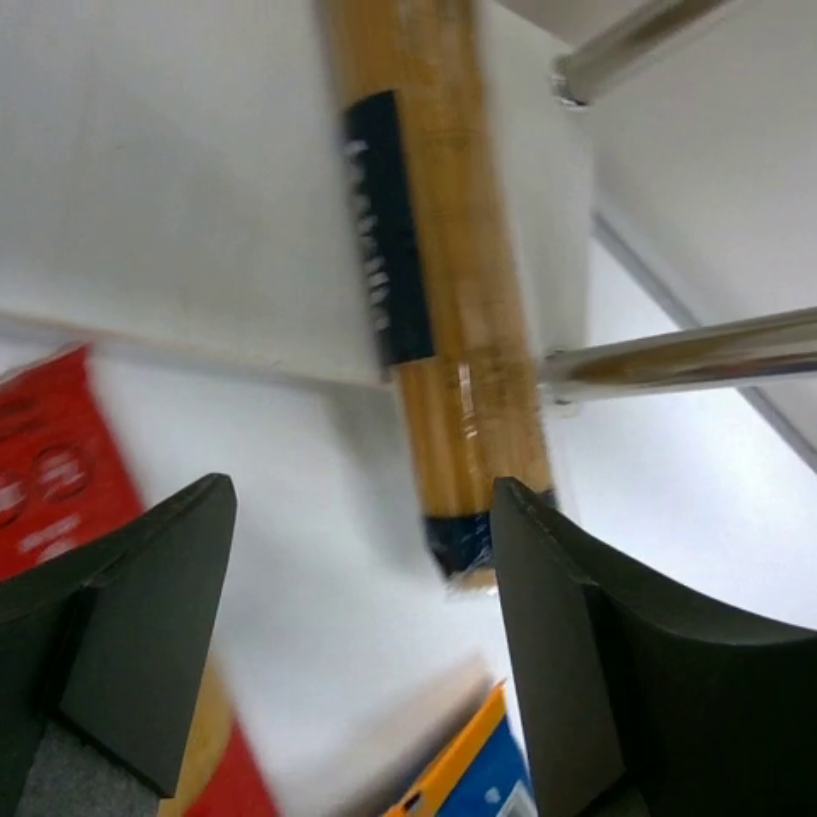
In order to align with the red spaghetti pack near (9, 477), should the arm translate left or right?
From what I can see, left.
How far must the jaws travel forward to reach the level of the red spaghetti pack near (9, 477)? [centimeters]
It's 5.0 cm.
